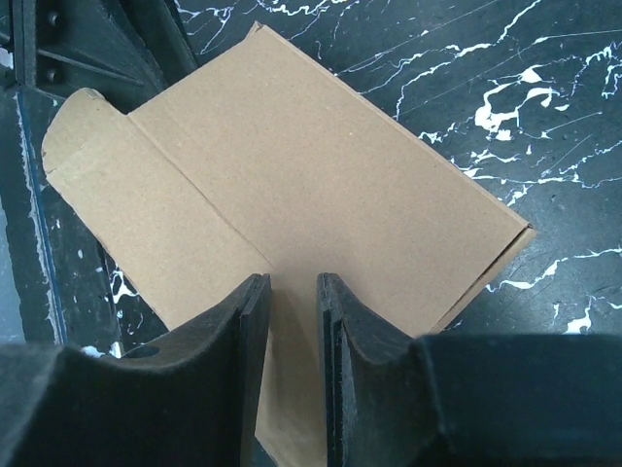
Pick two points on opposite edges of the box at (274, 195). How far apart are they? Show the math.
True size ≈ 13.8 cm
Opposite edges: (162, 319), (363, 98)
Size in the image = √((363 - 162)² + (319 - 98)²) = 299 px
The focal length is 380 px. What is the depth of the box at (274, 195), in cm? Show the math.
Depth = focal length · true size / size in the image = 380 · 13.8 / 299 = 17.5 cm
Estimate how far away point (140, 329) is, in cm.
31.3
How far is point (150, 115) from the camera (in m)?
0.19
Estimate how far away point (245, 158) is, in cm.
17.8
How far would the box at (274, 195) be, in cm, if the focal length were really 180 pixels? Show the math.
Depth = focal length · true size / size in the image = 180 · 13.8 / 299 = 8.3 cm
